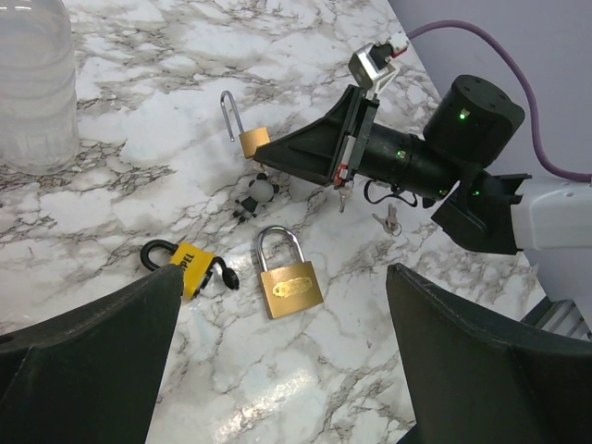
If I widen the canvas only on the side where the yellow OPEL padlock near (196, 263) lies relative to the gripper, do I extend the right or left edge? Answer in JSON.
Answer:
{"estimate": "left"}
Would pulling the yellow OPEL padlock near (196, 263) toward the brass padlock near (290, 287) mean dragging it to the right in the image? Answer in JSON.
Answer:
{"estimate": "yes"}
